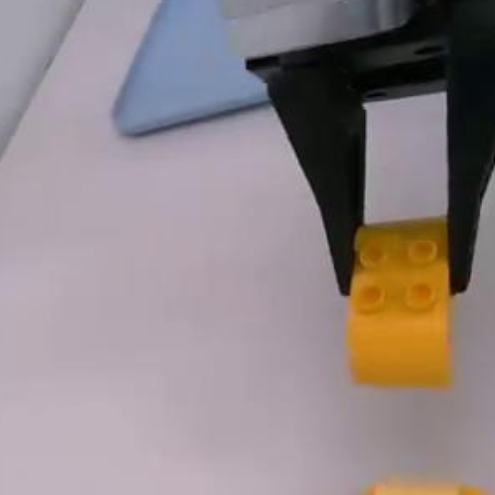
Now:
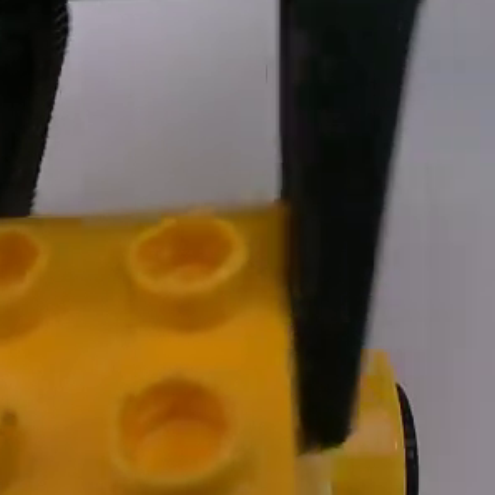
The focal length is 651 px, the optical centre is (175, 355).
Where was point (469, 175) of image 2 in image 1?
out of view
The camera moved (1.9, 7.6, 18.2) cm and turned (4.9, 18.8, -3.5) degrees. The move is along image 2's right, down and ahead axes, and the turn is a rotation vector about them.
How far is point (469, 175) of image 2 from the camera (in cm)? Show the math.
In image 1: out of view, so can't triangulate
Estimated depth ~ 17.1 cm
